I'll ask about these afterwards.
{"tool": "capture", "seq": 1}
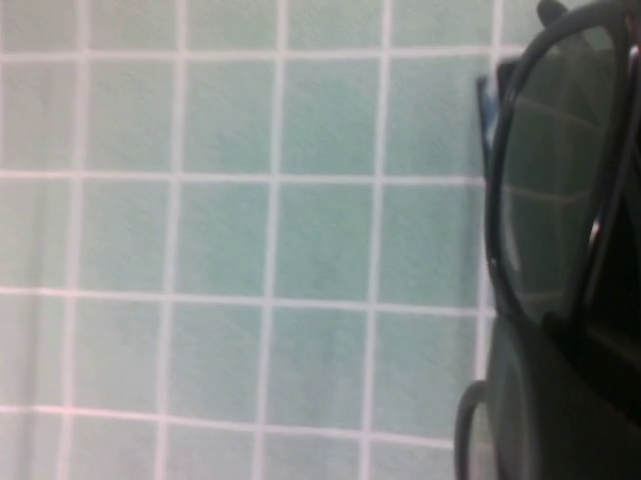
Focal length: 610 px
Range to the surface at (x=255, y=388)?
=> 23.1cm.
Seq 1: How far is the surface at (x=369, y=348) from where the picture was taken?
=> 22.6cm.
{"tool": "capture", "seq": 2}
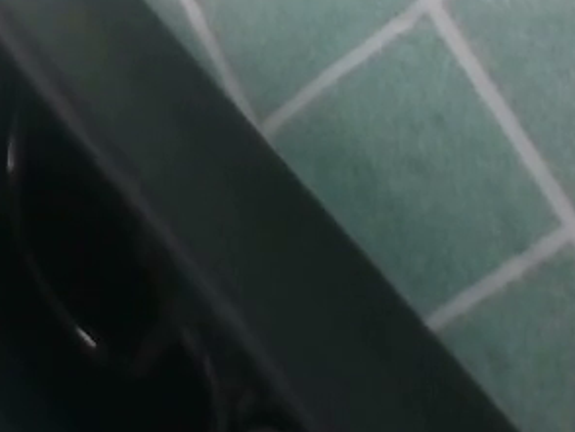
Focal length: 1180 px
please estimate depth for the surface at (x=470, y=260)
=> 20.3cm.
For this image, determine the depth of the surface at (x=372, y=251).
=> 21.2cm.
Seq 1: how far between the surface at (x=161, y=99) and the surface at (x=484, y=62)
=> 12.3cm.
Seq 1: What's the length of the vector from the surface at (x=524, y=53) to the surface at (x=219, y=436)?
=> 18.1cm.
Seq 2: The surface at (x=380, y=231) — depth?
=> 21.2cm.
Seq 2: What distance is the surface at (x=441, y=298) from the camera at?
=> 20.5cm.
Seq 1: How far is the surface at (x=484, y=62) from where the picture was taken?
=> 22.3cm.
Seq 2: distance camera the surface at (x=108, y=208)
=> 22.7cm.
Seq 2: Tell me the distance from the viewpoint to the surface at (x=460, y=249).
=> 20.4cm.
